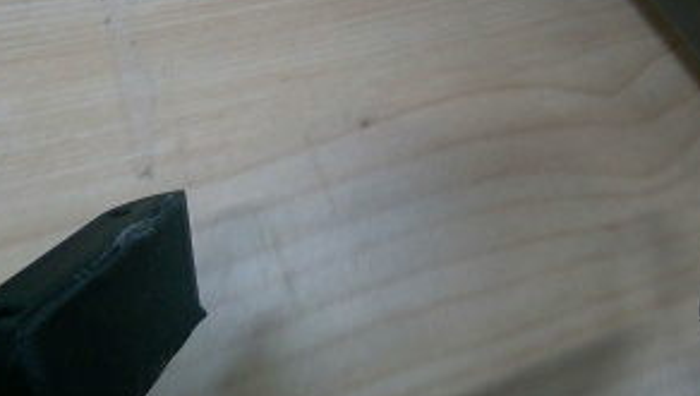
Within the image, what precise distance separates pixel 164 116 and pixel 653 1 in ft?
0.470

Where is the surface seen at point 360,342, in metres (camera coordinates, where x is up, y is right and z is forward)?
(-0.030, 0.003, 0.110)

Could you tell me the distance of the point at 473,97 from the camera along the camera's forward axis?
135 mm

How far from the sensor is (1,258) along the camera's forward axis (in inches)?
4.89

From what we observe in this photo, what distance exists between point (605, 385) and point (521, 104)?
7.1cm

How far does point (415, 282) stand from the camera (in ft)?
0.377

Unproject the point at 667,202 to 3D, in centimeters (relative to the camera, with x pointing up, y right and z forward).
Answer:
(-0.1, 7.7, 11.8)

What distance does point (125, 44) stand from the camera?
0.494 feet

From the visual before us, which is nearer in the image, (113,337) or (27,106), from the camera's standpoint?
(113,337)

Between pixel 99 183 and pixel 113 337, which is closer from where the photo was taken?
pixel 113 337

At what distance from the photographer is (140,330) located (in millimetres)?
77

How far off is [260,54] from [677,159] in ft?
0.371

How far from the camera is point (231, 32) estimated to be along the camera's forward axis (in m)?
0.150

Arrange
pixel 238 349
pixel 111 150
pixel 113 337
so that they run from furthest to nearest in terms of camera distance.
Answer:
pixel 111 150 → pixel 238 349 → pixel 113 337

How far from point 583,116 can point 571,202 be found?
2.6 cm

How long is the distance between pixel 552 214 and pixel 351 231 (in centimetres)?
4.8

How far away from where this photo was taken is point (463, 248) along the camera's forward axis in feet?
0.385

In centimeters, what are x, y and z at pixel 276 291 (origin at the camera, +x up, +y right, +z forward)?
(-2.1, -1.6, 11.6)

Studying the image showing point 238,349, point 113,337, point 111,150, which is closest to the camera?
point 113,337

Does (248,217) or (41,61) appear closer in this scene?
(248,217)

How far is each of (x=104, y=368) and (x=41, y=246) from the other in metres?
0.067

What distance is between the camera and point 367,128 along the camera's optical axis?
0.437ft

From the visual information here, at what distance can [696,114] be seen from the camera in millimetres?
128
